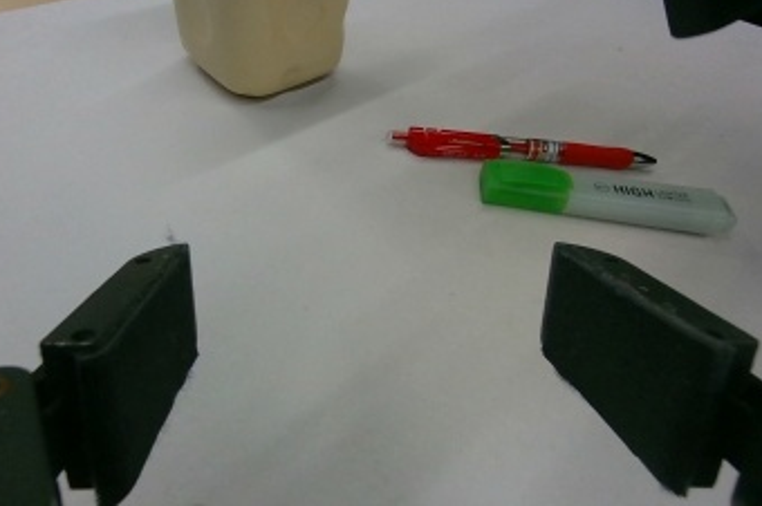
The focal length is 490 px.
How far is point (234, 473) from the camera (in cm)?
14.9
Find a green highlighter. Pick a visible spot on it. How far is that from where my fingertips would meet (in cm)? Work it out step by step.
Where the fingertips would meet: at (373, 269), depth ≈ 11.4 cm
Green highlighter: at (527, 186), depth ≈ 23.6 cm
Forward = object depth - fingertip depth = 23.6 - 11.4 = 12.2 cm
Right of the fingertips ≈ 8.6 cm
Down from the fingertips ≈ -3.2 cm
Distance = sqrt(forward^2 + right^2 + down^2) = sqrt(12.2^2 + 8.6^2 + (-3.2)^2) = 15.3 cm
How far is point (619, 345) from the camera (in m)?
0.079
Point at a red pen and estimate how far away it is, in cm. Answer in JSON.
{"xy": [431, 142], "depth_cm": 26.3}
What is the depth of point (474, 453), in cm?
16.0
